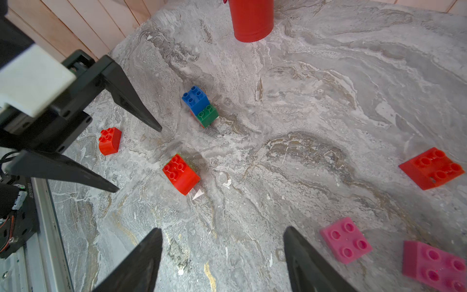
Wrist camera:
The span of the blue brick at (195,98) from edge to edge is 32 millimetres.
The camera's distance to the blue brick at (195,98) comes out to 265 millimetres.
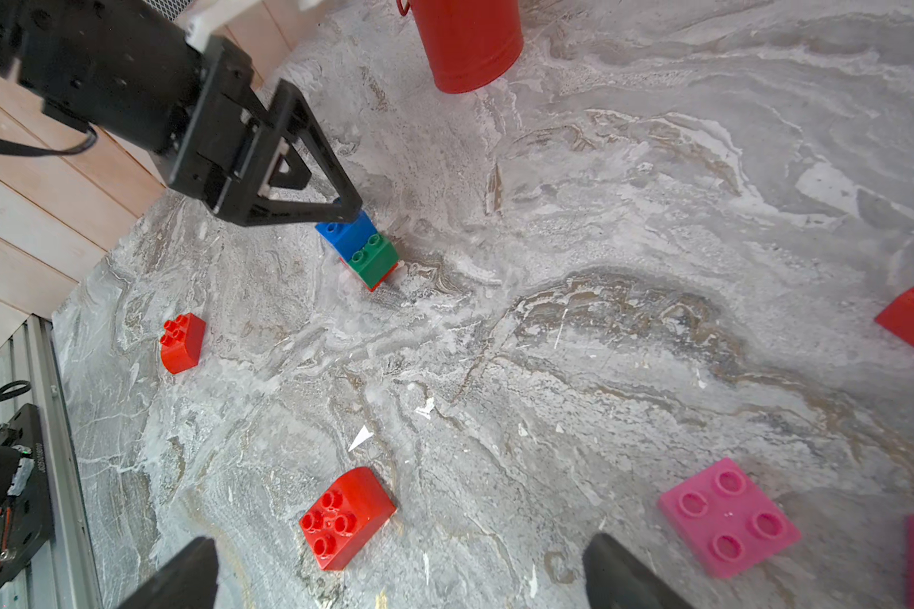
The span of the pink brick at (733,526) from edge to edge is 34 millimetres.
The camera's distance to the blue brick at (347,237) comes out to 275 millimetres.
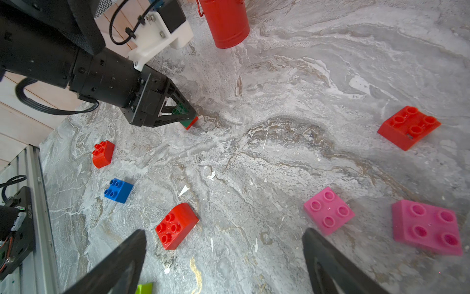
The span of the square pink brick at (327,209) from edge to edge is 34 millimetres.
The camera's distance to the square pink brick at (327,209) comes out to 165 millimetres.
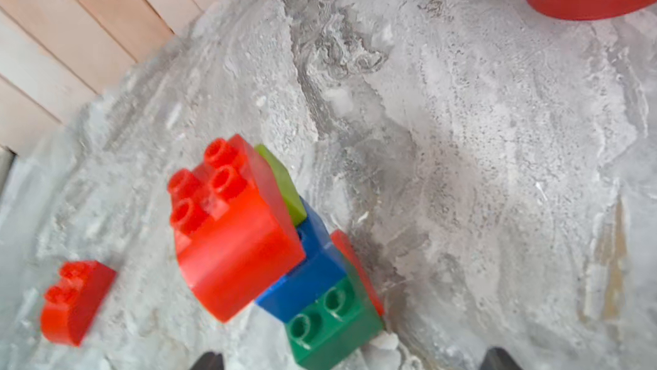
The span of the green brick at (339,321) from edge to edge is 23 millimetres.
The camera's distance to the green brick at (339,321) comes out to 157 millimetres.
